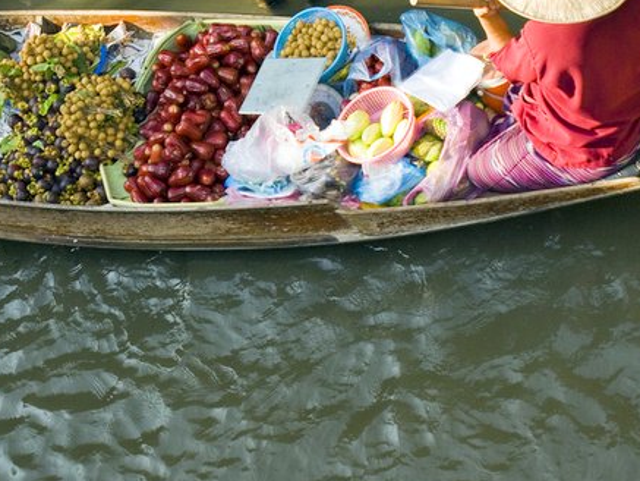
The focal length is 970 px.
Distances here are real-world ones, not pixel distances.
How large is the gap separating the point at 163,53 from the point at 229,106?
0.54 metres

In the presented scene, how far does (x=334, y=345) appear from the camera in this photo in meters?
4.41

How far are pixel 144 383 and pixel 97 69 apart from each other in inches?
67.9

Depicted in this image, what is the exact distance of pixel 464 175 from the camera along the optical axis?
4.34 metres

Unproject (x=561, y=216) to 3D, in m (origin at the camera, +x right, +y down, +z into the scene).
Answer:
(1.12, -0.11, 4.52)

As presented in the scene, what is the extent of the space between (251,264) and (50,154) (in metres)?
1.14

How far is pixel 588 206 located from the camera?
4509 millimetres

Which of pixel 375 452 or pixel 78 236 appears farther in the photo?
pixel 78 236

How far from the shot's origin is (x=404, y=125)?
165 inches

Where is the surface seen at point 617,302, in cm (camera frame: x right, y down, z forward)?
(127, 27, 420)

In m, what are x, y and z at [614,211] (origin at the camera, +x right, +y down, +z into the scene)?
(1.34, -0.13, 4.46)

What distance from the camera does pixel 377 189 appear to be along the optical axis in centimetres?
429

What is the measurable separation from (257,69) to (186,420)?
5.66 ft

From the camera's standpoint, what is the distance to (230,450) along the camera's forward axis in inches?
166

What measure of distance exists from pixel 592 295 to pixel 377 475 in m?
1.22

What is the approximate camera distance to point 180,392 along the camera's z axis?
445cm

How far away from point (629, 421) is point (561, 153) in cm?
109

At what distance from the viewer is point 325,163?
169 inches

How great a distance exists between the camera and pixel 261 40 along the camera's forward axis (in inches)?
189

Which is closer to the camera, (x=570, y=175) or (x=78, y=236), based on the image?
(x=570, y=175)
